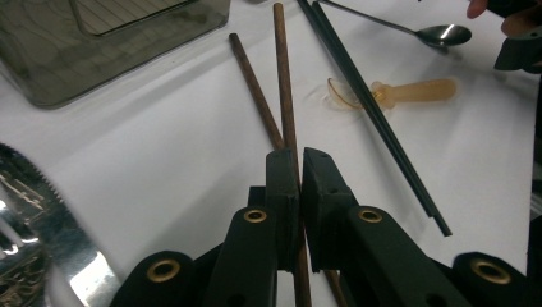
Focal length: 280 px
- Is the camera more than 400 mm away from the spot at column 474, row 79? Format: JSON
- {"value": false}
- Check which of the spot at column 232, row 233 and the spot at column 64, row 55 is farther from the camera. Format: JSON
- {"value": "spot at column 64, row 55"}
- The spot at column 243, row 155 is how far from the camera (millimeters)? Format: JSON
- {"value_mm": 162}
- Say the depth of the spot at column 99, row 250. Measure in millimeters. Format: JSON
- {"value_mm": 119}
- So how far away from us is the spot at column 37, row 214 in this picture (millimeters)? Format: JSON
- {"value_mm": 118}
- What's the depth of the spot at column 391, row 22 in this frame (millimeters)? Format: JSON
- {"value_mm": 294}
- The spot at column 232, row 233 is how far from the spot at column 391, row 22 (millimeters)? Format: JSON
- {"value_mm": 312}
